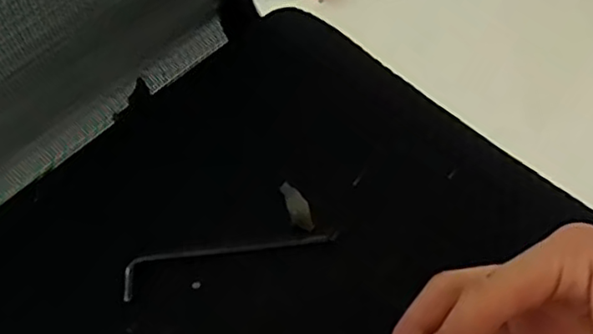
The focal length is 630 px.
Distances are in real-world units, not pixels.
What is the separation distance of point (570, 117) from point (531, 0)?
0.651 feet

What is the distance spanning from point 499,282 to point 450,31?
89.7 cm

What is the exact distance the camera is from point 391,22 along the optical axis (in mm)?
1037

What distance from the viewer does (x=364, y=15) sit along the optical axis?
3.351ft

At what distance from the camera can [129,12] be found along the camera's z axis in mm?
397

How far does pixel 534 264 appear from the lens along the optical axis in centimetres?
21.8

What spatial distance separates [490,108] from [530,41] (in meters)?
0.13

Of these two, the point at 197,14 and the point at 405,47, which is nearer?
the point at 197,14

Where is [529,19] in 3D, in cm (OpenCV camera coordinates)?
(37.1, -23.4, 100.6)

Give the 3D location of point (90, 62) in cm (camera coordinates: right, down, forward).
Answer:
(-13.0, -6.6, 40.1)

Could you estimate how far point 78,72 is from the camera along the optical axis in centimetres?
40.2

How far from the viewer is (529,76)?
1039 millimetres

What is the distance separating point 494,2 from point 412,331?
0.89 m

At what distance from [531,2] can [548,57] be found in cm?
9.2

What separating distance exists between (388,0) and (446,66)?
15.1 cm

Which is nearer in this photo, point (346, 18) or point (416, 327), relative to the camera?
point (416, 327)

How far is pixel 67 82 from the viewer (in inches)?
15.88

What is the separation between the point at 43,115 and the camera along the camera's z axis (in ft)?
1.33

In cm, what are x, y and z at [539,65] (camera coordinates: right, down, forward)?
(39.4, -16.5, 102.8)

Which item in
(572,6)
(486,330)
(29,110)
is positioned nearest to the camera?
(486,330)

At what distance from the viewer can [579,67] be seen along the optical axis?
3.288 feet

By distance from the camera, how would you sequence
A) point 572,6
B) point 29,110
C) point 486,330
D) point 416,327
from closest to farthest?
point 486,330, point 416,327, point 29,110, point 572,6
